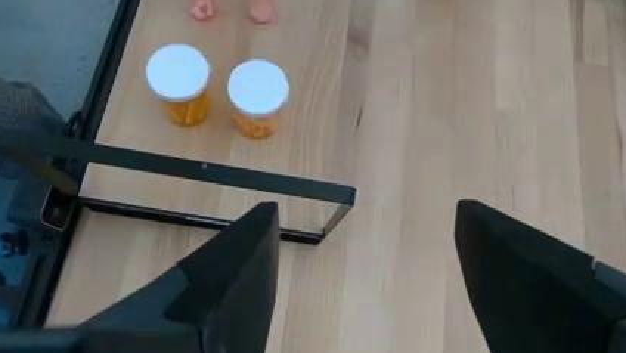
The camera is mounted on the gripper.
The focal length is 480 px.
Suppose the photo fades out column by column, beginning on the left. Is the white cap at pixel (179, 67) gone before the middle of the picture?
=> Yes.
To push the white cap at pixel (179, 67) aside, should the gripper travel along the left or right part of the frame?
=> Left.
